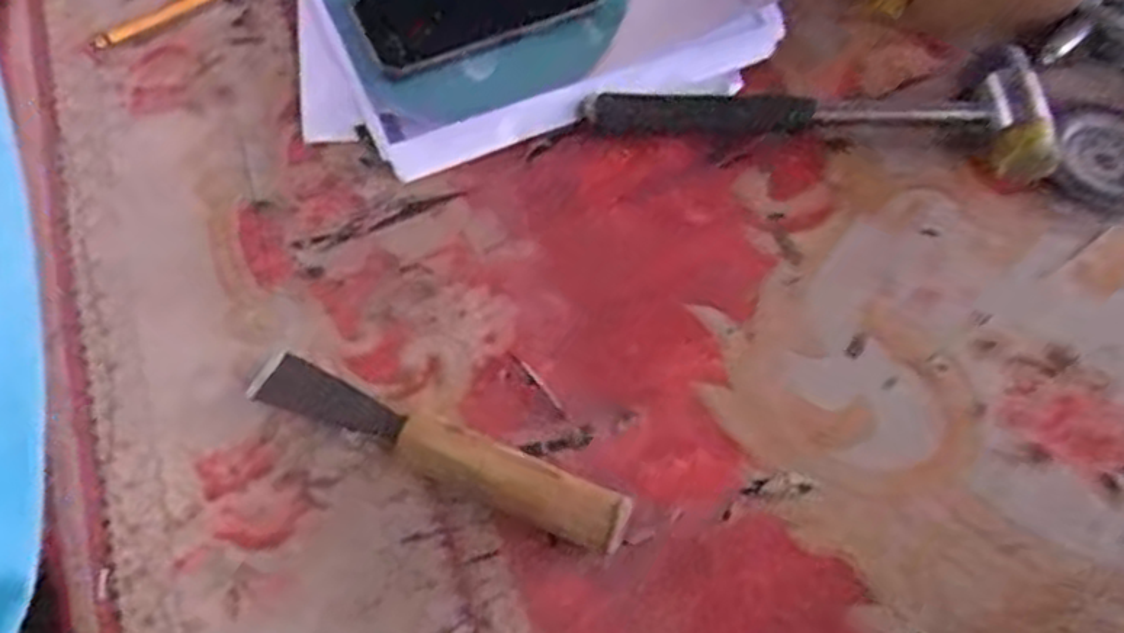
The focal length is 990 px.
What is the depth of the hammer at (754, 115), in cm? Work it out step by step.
Edges: (583, 103), (1058, 162)
Physical size across the view ≈ 31.5 cm
Size in the image = √((1058 - 583)² + (162 - 103)²) = 479 px
Depth = focal length · physical size / size in the image = 990 · 31.5 / 479 = 65.1 cm
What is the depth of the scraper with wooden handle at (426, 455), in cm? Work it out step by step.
Edges: (256, 373), (626, 531)
Physical size across the view ≈ 21.0 cm
Size in the image = √((626 - 256)² + (531 - 373)²) = 402 px
Depth = focal length · physical size / size in the image = 990 · 21.0 / 402 = 51.7 cm
